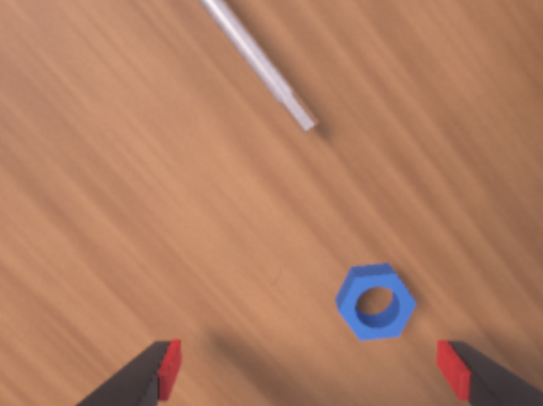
How far away does the spot at column 129, row 127 sit from the point where this was shot?
(A) 90 mm (B) 292 mm (C) 162 mm
Answer: C
In the actual world, the nut at column 379, row 321 is how far from the spot at column 129, row 127?
(A) 56 mm (B) 144 mm (C) 90 mm (D) 35 mm
Answer: C
Has the spot at column 11, row 213 got more than 97 mm of space between it and the camera?
(A) Yes (B) No
Answer: A
